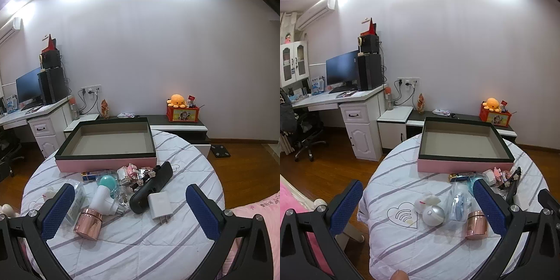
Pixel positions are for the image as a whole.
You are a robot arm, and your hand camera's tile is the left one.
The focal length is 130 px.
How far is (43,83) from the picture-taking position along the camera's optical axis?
97.7 centimetres

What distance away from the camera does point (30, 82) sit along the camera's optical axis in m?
1.103

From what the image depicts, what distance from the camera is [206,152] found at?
1314 millimetres

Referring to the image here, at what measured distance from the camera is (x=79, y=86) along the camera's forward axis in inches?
53.43

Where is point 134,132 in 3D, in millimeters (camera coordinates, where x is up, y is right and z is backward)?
(31, -23, -529)

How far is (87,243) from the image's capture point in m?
0.175

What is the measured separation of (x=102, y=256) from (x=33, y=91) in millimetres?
1805

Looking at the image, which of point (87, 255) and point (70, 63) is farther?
point (70, 63)

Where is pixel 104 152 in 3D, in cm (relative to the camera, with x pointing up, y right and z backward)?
(-4.0, -11.5, -41.9)

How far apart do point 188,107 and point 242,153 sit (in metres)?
1.122

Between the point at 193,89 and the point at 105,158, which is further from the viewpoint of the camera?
the point at 193,89

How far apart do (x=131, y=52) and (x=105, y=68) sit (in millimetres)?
329

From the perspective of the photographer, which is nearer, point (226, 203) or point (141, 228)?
point (141, 228)

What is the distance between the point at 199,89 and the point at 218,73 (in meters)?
0.354

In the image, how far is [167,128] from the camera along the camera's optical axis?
1238 mm

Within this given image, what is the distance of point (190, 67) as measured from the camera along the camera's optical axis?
125.6 centimetres

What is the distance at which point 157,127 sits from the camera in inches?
49.64
